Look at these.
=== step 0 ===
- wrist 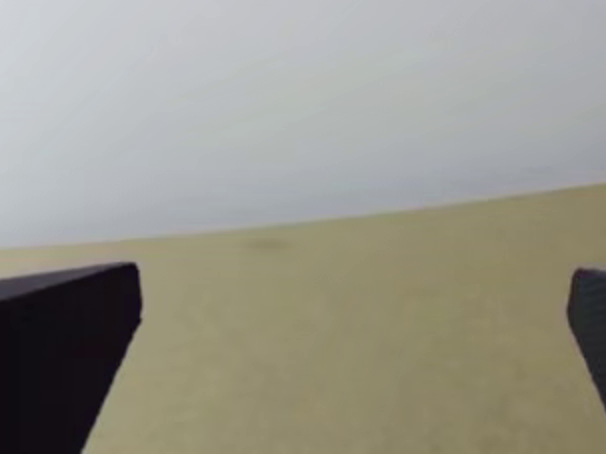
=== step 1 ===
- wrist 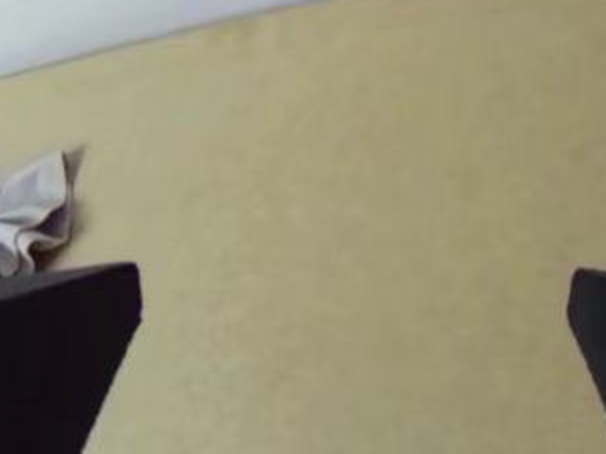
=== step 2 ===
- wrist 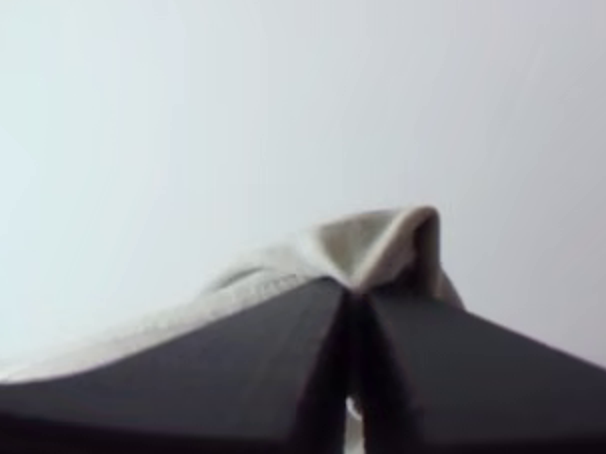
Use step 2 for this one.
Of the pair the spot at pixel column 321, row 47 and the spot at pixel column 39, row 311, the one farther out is the spot at pixel column 39, row 311.
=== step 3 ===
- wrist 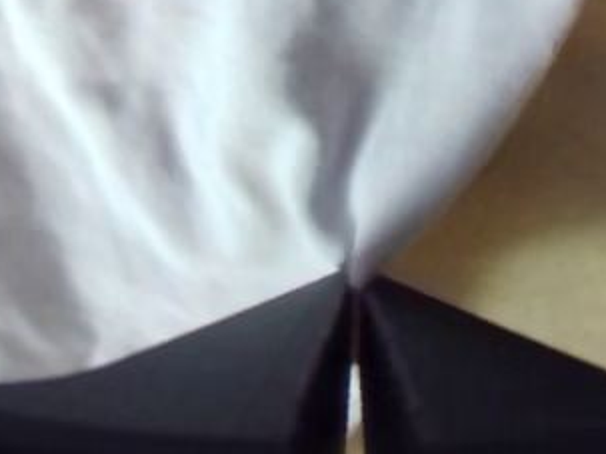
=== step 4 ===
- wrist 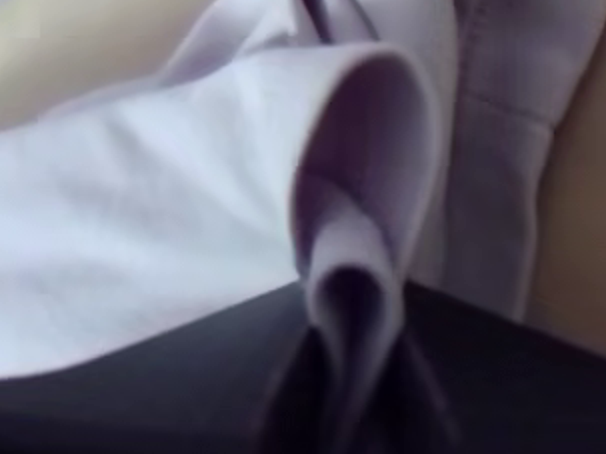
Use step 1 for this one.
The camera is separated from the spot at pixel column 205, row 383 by 368 millimetres.
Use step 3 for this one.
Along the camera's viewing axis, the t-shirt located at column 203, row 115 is 113 millimetres out.
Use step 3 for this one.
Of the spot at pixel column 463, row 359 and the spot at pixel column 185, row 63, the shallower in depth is the spot at pixel column 463, row 359.
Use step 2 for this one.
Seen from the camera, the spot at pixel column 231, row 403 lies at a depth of 54 millimetres.
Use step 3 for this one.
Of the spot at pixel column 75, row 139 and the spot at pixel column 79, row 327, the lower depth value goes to the spot at pixel column 75, row 139.
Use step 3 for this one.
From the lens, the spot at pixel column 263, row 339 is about 74 millimetres away.
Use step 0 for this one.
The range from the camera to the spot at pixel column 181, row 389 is 361 millimetres.
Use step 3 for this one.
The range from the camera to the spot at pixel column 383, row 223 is 113 millimetres.
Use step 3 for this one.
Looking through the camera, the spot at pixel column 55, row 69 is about 117 millimetres away.
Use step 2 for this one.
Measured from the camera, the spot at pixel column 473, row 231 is 649 millimetres away.
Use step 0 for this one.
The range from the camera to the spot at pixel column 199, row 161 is 587 millimetres.
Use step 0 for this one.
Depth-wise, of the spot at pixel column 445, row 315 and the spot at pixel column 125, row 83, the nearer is the spot at pixel column 445, row 315.
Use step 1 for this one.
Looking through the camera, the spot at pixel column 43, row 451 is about 82 millimetres away.
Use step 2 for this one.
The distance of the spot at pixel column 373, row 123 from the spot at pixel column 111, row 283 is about 468 millimetres.
